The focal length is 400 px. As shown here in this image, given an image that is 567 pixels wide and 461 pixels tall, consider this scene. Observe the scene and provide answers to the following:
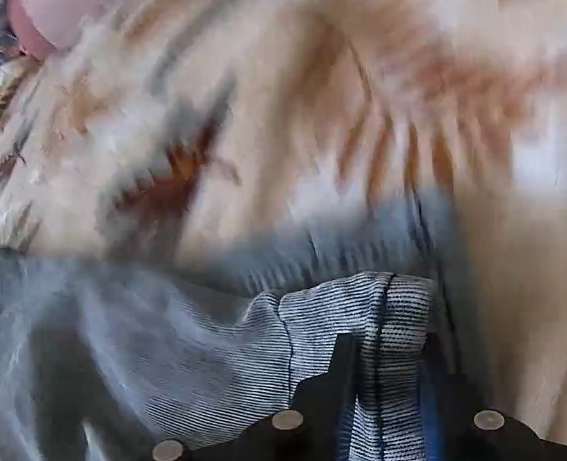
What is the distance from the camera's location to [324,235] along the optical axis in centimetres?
17.0

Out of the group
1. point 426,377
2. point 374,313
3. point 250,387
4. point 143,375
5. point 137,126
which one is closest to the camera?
point 426,377

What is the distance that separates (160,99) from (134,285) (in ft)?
0.480

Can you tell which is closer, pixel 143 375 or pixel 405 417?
pixel 405 417

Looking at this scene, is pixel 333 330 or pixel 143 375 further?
pixel 143 375

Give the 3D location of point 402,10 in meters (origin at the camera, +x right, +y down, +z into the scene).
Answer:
(0.063, -0.130, 0.199)

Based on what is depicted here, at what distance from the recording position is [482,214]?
0.138 meters

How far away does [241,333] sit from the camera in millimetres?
166

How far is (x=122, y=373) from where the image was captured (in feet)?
0.639

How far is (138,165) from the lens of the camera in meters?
0.267

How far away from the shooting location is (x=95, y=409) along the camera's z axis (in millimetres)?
205

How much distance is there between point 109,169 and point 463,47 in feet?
0.849

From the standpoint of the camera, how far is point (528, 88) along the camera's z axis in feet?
0.475

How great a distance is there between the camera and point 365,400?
0.112 m

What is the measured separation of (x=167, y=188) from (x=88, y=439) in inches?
6.46

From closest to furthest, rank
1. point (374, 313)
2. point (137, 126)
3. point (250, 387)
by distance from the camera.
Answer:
point (374, 313) → point (250, 387) → point (137, 126)

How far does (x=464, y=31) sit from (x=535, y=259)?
129mm

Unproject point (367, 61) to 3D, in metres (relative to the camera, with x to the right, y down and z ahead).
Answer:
(0.041, -0.091, 0.196)

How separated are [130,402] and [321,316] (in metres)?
0.128

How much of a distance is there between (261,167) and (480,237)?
0.369 feet

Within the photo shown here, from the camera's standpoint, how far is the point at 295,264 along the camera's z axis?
17.2 centimetres

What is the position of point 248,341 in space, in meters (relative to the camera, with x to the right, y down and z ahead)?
(-0.016, 0.046, 0.163)

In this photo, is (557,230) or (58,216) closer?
(557,230)
